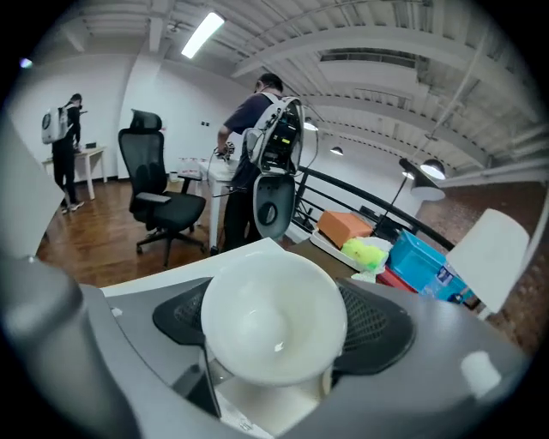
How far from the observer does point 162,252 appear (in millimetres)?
961

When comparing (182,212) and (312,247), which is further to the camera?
(182,212)

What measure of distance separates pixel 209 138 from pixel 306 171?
2.757 meters

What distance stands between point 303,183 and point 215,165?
3.478 ft

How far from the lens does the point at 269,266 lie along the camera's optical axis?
0.087m

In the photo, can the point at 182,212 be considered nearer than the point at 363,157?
Yes

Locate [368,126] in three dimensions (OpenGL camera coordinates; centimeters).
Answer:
(294.1, 292.1, -310.2)

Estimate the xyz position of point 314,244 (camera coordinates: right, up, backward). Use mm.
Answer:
(140, -98, -457)

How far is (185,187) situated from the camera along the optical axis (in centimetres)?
110.2

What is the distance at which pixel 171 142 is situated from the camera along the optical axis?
7.223 feet

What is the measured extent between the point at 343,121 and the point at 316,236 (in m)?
5.116

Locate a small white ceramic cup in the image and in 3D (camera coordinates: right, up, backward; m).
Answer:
[273,322], at (-0.002, -0.078, -0.081)

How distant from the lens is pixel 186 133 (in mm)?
2336

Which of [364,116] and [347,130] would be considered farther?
[347,130]

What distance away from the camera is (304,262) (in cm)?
8.5

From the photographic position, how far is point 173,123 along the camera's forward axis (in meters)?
2.033

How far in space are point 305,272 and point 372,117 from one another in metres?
4.513

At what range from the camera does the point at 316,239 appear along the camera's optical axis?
449 millimetres
